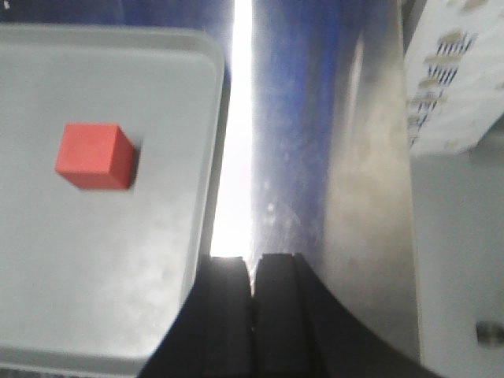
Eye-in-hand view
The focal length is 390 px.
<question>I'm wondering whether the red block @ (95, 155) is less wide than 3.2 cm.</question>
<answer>No</answer>
